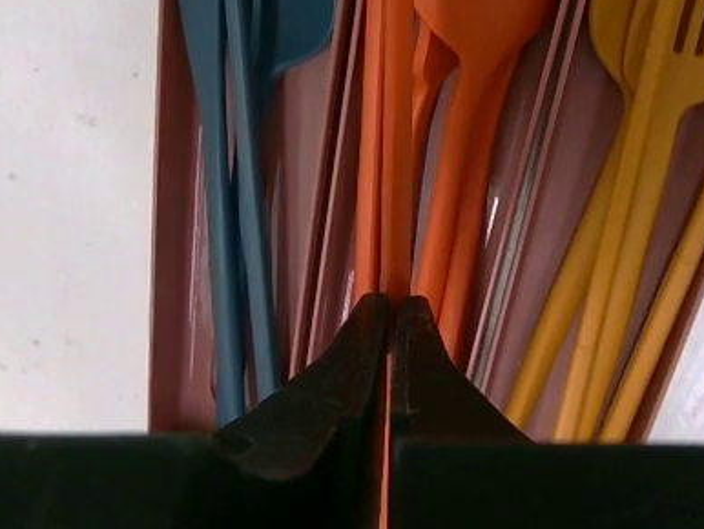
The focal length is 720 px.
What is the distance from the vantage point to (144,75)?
207 mm

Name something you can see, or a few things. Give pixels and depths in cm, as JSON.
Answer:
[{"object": "orange stick", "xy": [398, 8], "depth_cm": 12.5}, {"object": "tray", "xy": [165, 247], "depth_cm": 21.2}]

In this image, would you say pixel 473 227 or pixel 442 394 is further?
pixel 473 227

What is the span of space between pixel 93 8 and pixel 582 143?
0.14 meters

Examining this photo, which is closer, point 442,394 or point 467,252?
point 442,394

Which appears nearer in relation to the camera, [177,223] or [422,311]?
[422,311]

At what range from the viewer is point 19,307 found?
0.26 meters

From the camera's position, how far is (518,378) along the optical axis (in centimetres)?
20.6

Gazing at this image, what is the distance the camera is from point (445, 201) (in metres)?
0.18

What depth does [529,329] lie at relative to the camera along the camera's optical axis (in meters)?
0.20

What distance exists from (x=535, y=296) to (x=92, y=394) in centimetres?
16.8

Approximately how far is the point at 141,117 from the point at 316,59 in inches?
2.39

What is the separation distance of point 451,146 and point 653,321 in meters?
0.07

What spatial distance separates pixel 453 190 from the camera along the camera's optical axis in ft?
0.58

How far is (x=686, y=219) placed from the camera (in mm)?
173

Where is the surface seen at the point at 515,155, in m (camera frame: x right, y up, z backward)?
(0.042, 0.028, -0.181)

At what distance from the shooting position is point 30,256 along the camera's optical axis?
25.2 cm

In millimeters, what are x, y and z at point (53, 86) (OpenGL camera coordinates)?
(-88, 53, -218)
